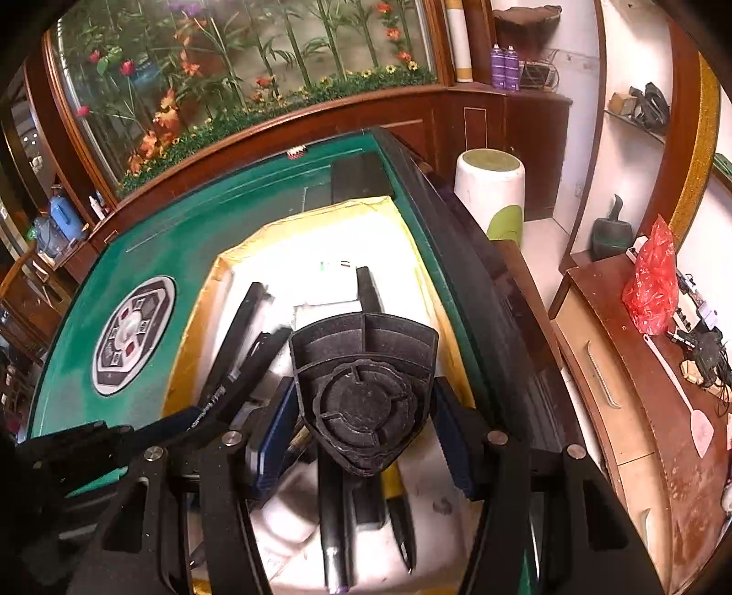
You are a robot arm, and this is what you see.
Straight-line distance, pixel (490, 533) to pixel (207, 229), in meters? About 0.479 meters.
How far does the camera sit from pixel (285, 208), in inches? About 14.2 inches.
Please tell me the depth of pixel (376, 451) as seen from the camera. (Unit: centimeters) About 9.4 centimeters.
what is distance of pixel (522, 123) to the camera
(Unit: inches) About 35.3 inches.
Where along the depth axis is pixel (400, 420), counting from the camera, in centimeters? About 10.1 centimeters.
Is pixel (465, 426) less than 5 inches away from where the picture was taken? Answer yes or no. Yes.
